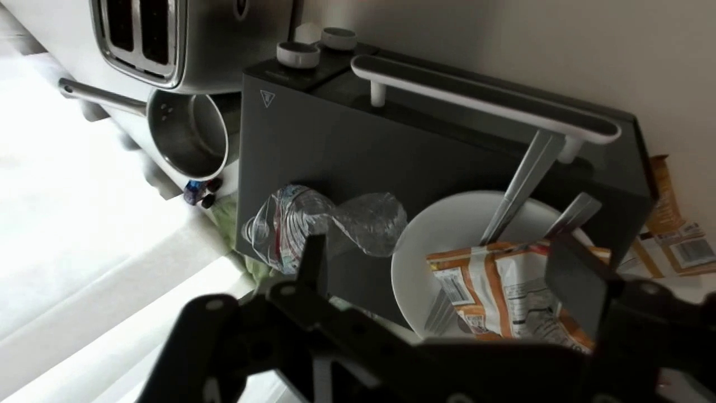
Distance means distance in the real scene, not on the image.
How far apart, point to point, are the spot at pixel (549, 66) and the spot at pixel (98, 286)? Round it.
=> 71 centimetres
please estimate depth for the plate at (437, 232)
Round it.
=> 35 centimetres
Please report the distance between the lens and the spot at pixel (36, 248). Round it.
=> 62 centimetres
